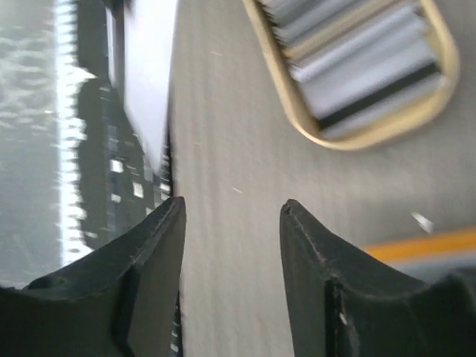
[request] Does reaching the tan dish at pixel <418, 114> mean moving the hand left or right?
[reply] right
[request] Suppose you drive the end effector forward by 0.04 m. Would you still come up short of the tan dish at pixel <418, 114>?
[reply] yes
